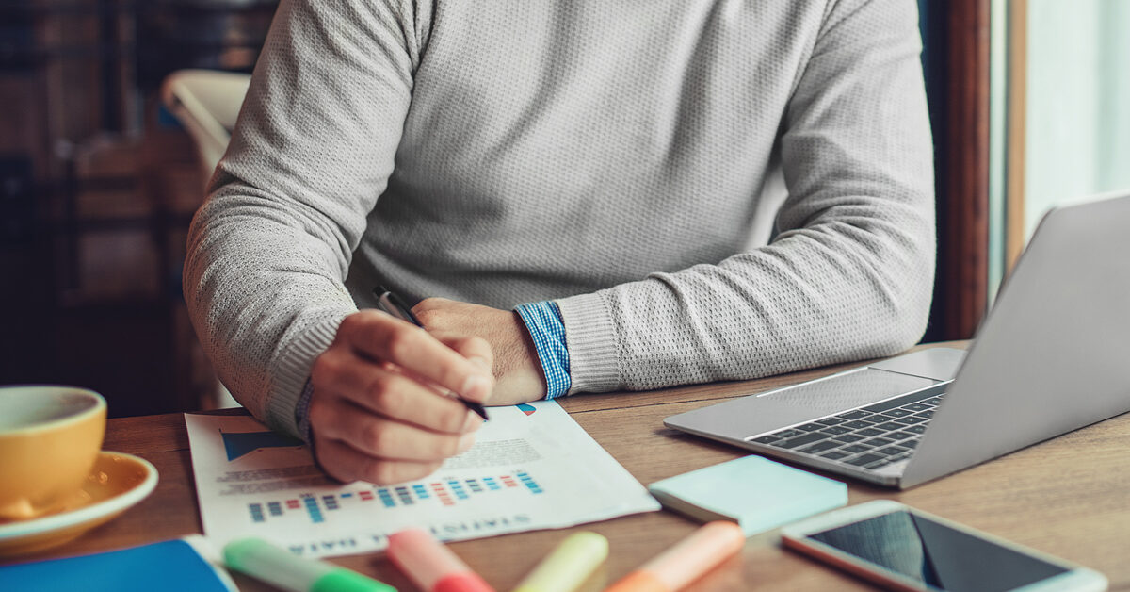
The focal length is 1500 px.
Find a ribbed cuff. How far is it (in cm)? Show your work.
Pixel: (298, 373)
Edges: (273, 428), (327, 317)
Apparent size = √((327 - 273)² + (428 - 317)²) = 123 px
Real size ≈ 7.8 cm
Depth = focal length · real size / apparent size = 1500 · 7.8 / 123 = 95.1 cm
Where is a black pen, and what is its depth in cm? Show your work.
Pixel: (409, 317)
Edges: (379, 286), (486, 419)
Apparent size = √((486 - 379)² + (419 - 286)²) = 171 px
Real size ≈ 12.8 cm
Depth = focal length · real size / apparent size = 1500 · 12.8 / 171 = 112.3 cm
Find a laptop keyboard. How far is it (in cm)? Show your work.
Pixel: (860, 434)
Edges: (750, 440), (928, 422)
Apparent size = √((928 - 750)² + (440 - 422)²) = 179 px
Real size ≈ 11.2 cm
Depth = focal length · real size / apparent size = 1500 · 11.2 / 179 = 93.9 cm
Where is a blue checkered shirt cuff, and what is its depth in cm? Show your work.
Pixel: (548, 343)
Edges: (537, 303), (563, 394)
Apparent size = √((563 - 537)² + (394 - 303)²) = 95 px
Real size ≈ 6.8 cm
Depth = focal length · real size / apparent size = 1500 · 6.8 / 95 = 107.4 cm
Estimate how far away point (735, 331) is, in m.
1.105
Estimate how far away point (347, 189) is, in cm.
123.3
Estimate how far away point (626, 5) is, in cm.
135.1
